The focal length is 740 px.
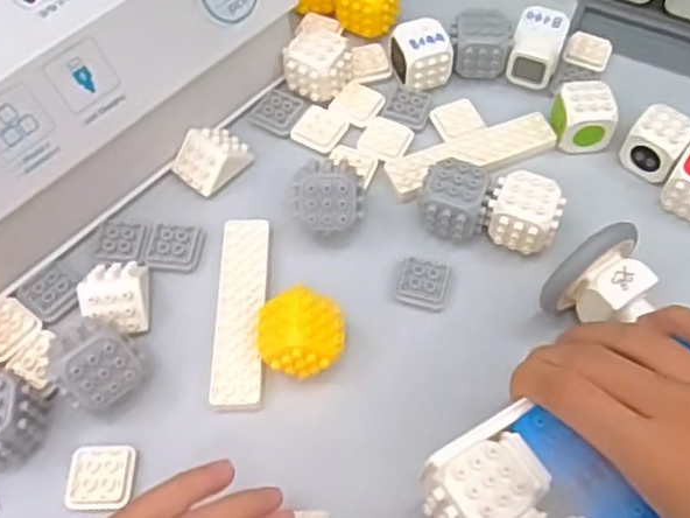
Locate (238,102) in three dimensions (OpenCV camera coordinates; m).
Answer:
(-0.063, -0.092, 0.444)

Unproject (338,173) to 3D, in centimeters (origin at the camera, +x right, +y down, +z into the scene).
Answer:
(-0.3, -4.4, 38.6)

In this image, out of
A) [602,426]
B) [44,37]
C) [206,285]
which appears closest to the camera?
[602,426]

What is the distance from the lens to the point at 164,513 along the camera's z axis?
0.27 metres

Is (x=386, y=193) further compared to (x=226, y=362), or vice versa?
(x=386, y=193)

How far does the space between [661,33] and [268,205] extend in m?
0.29

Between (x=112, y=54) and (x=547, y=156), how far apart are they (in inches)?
9.63

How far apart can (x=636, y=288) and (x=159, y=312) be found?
236 millimetres

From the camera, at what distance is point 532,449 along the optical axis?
290mm

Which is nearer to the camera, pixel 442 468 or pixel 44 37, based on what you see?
pixel 442 468

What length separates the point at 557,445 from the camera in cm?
28.8

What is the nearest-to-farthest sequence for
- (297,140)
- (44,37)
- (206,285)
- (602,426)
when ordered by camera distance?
(602,426) → (44,37) → (206,285) → (297,140)

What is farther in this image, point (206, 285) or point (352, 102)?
point (352, 102)

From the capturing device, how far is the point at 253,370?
36.0cm

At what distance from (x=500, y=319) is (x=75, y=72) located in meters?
0.24

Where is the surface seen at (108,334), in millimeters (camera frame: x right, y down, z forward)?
(-105, 34, 340)

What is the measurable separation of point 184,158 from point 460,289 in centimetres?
17.1

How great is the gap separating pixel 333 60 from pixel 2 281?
0.21 meters

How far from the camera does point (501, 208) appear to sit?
38.0 centimetres

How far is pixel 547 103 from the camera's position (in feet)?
1.47

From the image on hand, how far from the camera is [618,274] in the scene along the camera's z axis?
13.49 inches

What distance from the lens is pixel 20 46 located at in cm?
35.2

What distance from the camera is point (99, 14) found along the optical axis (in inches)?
14.29
